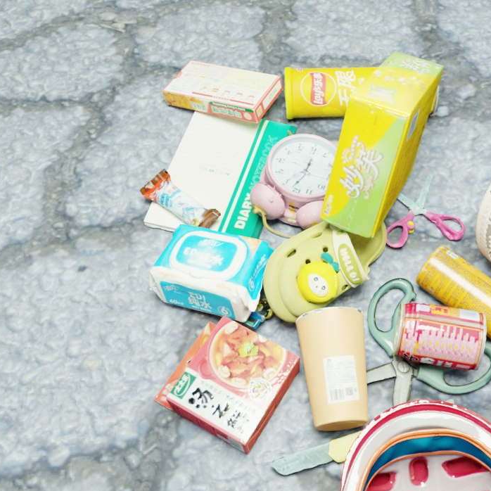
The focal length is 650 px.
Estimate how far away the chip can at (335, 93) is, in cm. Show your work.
Opposite edges: (284, 68), (376, 68)
Actual span across the view ≈ 13.0 cm
Span in the image = 376 - 284 = 92 px
Distance from the camera = focal length * actual span / span in the image = 650 * 13.0 / 92 = 91.8 cm
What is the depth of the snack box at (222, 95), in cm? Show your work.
Opposite edges: (169, 81), (275, 100)
Actual span across the view ≈ 15.1 cm
Span in the image = sqrt((275 - 169)^2 + (100 - 81)^2) = 108 px
Distance from the camera = focal length * actual span / span in the image = 650 * 15.1 / 108 = 90.9 cm
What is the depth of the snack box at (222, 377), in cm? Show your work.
Opposite edges: (260, 334), (203, 428)
Actual span across the view ≈ 12.2 cm
Span in the image = sqrt((260 - 203)^2 + (428 - 334)^2) = 110 px
Distance from the camera = focal length * actual span / span in the image = 650 * 12.2 / 110 = 72.1 cm
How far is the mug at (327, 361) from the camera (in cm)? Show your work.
Opposite edges: (327, 307), (347, 429)
Actual span across the view ≈ 13.7 cm
Span in the image = sqrt((347 - 327)^2 + (429 - 307)^2) = 124 px
Distance from the camera = focal length * actual span / span in the image = 650 * 13.7 / 124 = 71.8 cm
